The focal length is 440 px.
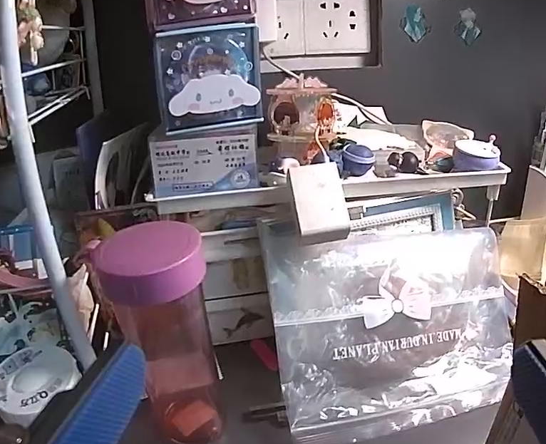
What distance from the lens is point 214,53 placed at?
13.60 inches

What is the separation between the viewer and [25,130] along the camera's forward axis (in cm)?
22.8

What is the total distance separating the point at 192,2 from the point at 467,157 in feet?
0.932

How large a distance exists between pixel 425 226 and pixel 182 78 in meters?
0.262

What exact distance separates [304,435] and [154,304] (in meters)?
0.156

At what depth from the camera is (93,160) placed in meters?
0.387

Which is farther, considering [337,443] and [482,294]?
[482,294]

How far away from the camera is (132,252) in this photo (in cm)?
26.1

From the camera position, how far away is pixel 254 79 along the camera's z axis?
36.3cm

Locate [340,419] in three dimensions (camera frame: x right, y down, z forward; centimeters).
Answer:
(5.0, 15.6, 31.6)

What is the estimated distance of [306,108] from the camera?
0.400 meters

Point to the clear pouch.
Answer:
(388, 332)

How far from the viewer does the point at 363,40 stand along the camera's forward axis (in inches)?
20.22

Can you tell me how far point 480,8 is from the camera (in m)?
0.492

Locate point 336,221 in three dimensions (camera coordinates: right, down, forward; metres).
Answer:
(0.049, -0.001, 0.332)

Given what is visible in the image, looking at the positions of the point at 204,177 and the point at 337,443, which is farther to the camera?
the point at 204,177

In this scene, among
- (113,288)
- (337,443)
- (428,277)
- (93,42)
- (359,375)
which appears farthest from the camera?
(93,42)

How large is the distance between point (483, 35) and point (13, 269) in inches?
24.09
